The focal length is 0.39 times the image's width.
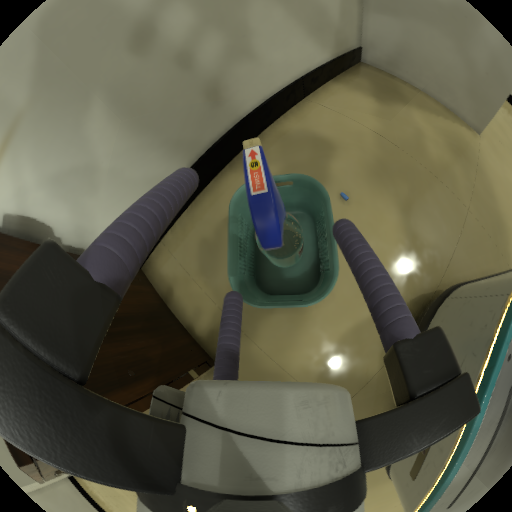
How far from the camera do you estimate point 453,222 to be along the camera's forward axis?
1.021 feet

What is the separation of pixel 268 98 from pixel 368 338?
23.55 inches

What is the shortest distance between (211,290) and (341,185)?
0.37 meters

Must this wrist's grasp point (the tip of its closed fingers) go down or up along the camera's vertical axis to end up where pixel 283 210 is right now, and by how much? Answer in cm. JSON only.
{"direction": "up", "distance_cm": 3.0}

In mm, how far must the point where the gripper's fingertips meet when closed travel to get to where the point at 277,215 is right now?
32

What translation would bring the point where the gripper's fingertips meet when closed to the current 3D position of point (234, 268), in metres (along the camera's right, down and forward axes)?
(-0.032, 0.032, 0.161)

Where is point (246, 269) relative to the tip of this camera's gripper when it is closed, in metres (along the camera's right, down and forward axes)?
(-0.016, 0.036, 0.208)

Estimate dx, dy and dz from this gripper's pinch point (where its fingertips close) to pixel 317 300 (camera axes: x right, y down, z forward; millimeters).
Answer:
(83, 73, 115)

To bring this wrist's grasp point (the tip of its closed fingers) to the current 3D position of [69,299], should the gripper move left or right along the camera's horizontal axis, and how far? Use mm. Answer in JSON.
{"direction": "left", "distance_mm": 37}

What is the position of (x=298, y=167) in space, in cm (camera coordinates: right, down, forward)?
(9.9, -20.6, 42.7)

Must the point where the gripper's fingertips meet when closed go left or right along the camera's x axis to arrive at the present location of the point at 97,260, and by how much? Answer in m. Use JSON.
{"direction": "left", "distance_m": 0.037}

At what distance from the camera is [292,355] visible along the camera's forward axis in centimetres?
35.3

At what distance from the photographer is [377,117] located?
406 millimetres

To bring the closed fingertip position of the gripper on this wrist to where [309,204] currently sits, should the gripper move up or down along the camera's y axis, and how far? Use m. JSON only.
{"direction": "up", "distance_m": 0.085}

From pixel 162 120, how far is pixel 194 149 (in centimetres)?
11.0

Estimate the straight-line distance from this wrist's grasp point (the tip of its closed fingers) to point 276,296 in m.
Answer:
0.23

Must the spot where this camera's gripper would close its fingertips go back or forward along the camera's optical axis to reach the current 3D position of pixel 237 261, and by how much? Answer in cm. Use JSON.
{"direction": "forward", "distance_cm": 17.4}

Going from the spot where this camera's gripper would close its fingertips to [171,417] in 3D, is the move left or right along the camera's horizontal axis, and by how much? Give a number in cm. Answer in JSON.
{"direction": "left", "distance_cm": 2.5}

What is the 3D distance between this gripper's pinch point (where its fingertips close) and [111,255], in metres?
0.11

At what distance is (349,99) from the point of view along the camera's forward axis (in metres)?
0.44
